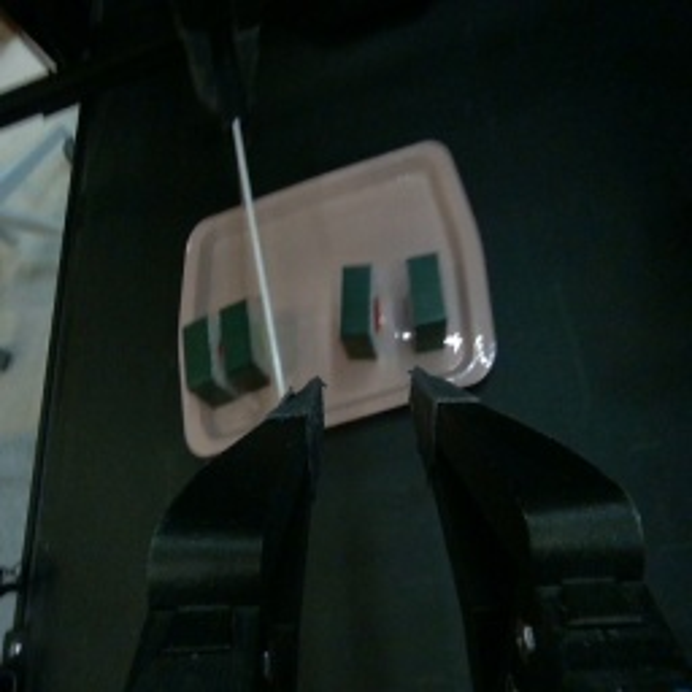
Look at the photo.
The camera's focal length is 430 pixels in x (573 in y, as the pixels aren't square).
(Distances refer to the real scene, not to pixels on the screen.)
Prompt: Please give distance of point (531,147) from point (185,287).
Response: 289 mm

Prompt: If I'm looking through this camera, how far away is point (658,193)?
Response: 289 mm

Prompt: Looking from the camera, how much further away is point (152,452) than point (463,658)?
Response: 86 mm

Prompt: quick q: point (504,271) farther from cam than point (185,287)? Answer yes or no.
Response: no

Prompt: Report the depth value at point (531,147).
Response: 323 mm

Prompt: I need the actual distance from point (82,569) to point (504,271), not the on-screen one.
Response: 343 mm

